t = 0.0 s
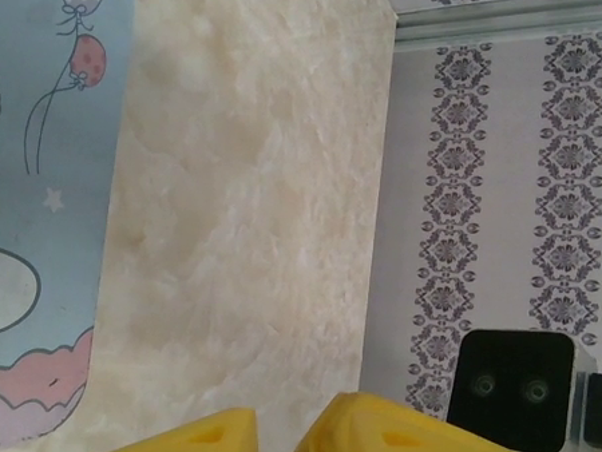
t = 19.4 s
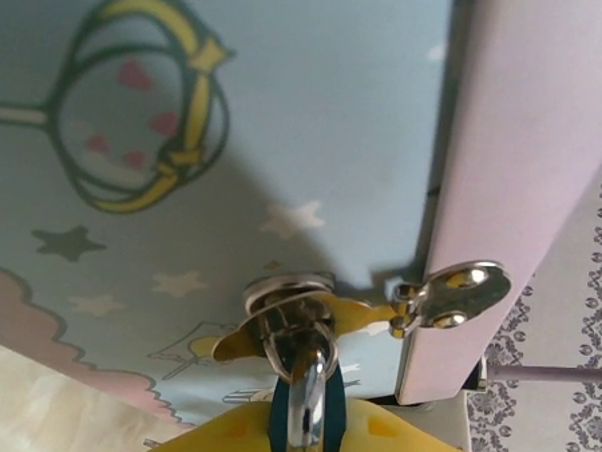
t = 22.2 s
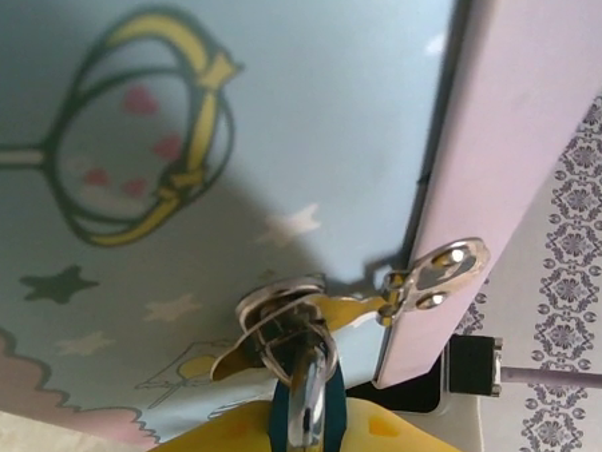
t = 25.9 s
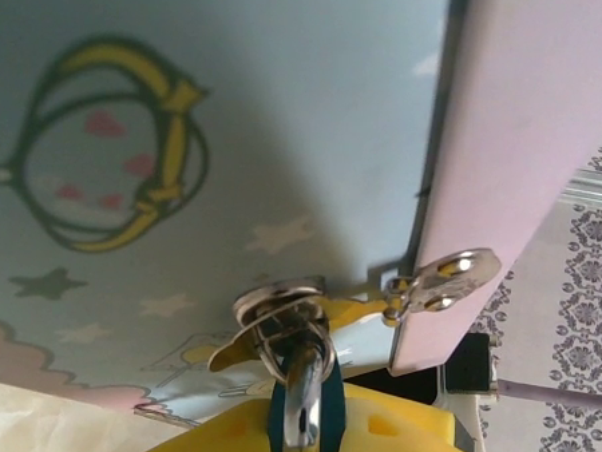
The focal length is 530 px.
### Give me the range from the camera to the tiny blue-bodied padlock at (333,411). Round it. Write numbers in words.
Eight centimetres

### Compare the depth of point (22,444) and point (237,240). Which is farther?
Point (22,444)

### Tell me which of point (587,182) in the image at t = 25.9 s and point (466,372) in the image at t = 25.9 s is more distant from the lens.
Point (587,182) in the image at t = 25.9 s

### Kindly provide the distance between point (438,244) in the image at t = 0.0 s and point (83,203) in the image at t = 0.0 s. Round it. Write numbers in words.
Fifty-seven centimetres

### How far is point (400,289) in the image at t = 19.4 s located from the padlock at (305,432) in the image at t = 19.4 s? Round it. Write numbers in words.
Two centimetres

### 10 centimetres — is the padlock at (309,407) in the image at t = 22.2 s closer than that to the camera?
Yes

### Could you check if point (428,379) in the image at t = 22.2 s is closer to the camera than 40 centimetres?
Yes

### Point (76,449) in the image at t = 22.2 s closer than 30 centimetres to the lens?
Yes

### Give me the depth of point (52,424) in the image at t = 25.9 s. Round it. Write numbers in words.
Nineteen centimetres

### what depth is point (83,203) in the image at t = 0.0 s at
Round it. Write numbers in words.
Fourteen centimetres

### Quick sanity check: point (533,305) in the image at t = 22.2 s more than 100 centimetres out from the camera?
No

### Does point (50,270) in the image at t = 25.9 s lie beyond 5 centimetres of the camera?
Yes

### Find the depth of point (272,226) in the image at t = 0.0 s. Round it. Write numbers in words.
Thirty-nine centimetres

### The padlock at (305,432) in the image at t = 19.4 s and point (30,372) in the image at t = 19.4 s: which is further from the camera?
Point (30,372) in the image at t = 19.4 s

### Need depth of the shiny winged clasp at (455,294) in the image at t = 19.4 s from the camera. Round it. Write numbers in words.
Seven centimetres

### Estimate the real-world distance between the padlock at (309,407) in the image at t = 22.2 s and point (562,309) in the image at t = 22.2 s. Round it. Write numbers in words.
Sixty-nine centimetres

